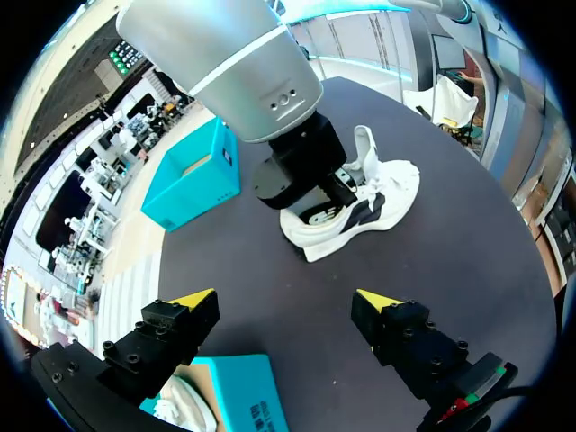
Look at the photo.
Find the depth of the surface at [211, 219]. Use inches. 20.2 in
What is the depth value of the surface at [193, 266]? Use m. 0.442 m
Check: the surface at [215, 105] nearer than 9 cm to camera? no
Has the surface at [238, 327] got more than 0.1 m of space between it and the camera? yes
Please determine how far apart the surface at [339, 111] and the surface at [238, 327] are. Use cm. 72.0 cm
